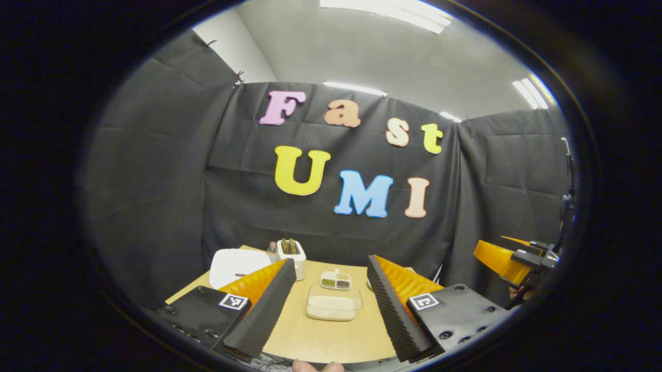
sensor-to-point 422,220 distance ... 1.087 m
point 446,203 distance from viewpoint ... 1.030 m
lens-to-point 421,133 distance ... 1.107 m
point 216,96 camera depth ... 0.903 m
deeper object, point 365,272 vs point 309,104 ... point 309,104
